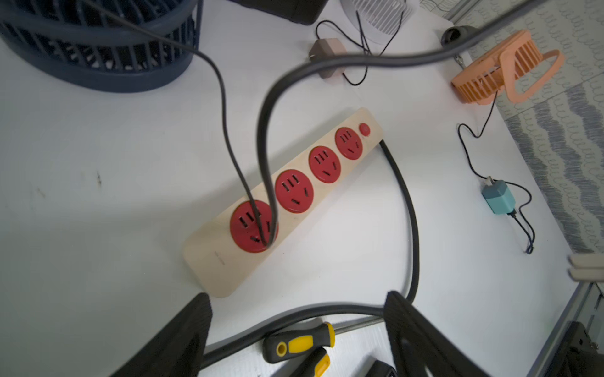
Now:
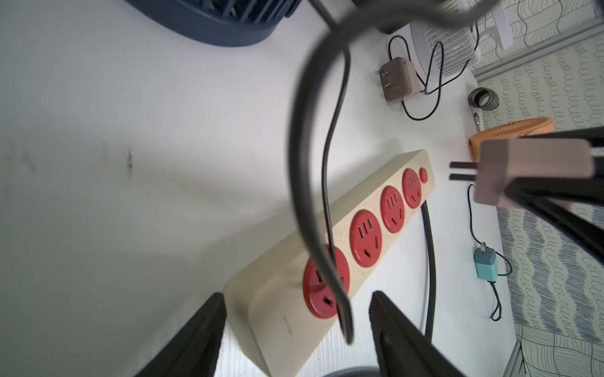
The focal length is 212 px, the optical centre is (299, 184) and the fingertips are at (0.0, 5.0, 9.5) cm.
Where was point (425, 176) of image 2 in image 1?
[367, 129]
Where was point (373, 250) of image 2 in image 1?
[302, 198]
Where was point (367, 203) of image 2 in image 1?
[292, 164]
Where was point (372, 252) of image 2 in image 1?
[302, 200]
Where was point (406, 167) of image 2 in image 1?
[339, 127]
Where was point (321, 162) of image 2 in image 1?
[260, 145]
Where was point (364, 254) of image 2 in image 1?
[292, 203]
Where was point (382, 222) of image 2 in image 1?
[313, 176]
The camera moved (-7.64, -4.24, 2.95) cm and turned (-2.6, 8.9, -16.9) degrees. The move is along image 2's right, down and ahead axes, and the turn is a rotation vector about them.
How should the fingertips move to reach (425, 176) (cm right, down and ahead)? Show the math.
Same point in image 1: (367, 129)
Lens distortion: small
Without the rotation = (367, 129) rotated by (2.6, -8.9, 16.9) degrees = (347, 138)
Shift in x = 347 - 425 = -78 px
Pixels from centre = 347 - 299 = 48 px
Depth = (focal length * move right - pixels from centre * move ahead) / shift = (212 * (-7.64) - 48 * 2.95) / (-78) = (-1619.68 - 141.6) / (-78) = -1761.28 / (-78) = 22.6 cm
Right of the camera ≈ 13.6 cm
Down from the camera ≈ -0.8 cm
Offset = (right, down, depth) - fingertips = (13.6, -0.8, 22.6) - (0.0, 5.0, 9.5) = (13.6, -5.8, 13.1) cm
If I closed now, would that point be between the fingertips? no
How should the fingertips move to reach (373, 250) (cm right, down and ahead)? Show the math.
Same point in image 1: (302, 198)
Lens distortion: small
Without the rotation = (302, 198) rotated by (2.6, -8.9, 16.9) degrees = (267, 184)
Shift in x = 267 - 373 = -106 px
Pixels from centre = 267 - 299 = -32 px
Depth = (focal length * move right - pixels from centre * move ahead) / shift = (212 * (-7.64) - (-32) * 2.95) / (-106) = (-1619.68 - (-94.4)) / (-106) = -1525.28 / (-106) = 14.4 cm
Right of the camera ≈ 5.1 cm
Down from the camera ≈ 4.2 cm
Offset = (right, down, depth) - fingertips = (5.1, 4.2, 14.4) - (0.0, 5.0, 9.5) = (5.1, -0.8, 4.9) cm
If I closed now, would that point be between the fingertips? no
